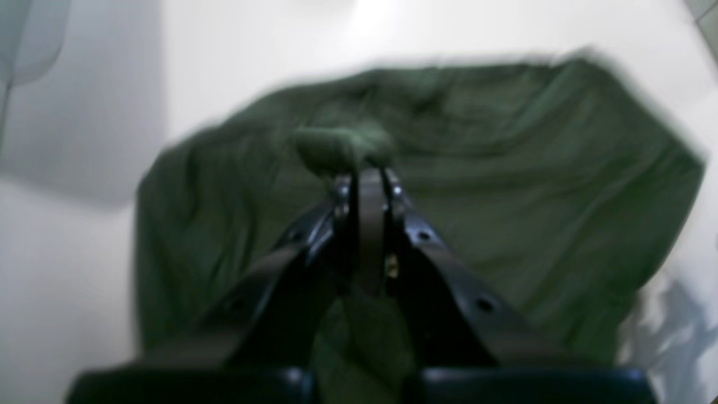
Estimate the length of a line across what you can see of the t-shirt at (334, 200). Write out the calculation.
Actual span ≈ 60.9 cm
Edge pixels: (138, 195), (689, 211)
Apparent span = √((689 − 138)² + (211 − 195)²) = 551 px
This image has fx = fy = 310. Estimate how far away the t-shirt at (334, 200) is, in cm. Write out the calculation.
Distance = focal length × actual span ÷ apparent span = 310 × 60.9 ÷ 551 = 34.3 cm
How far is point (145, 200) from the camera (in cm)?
29.5
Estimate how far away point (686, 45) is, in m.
0.438
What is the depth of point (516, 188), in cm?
34.3
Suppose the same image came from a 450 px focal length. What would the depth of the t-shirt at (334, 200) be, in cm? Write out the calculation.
Distance = focal length × actual span ÷ apparent span = 450 × 60.9 ÷ 551 = 49.7 cm
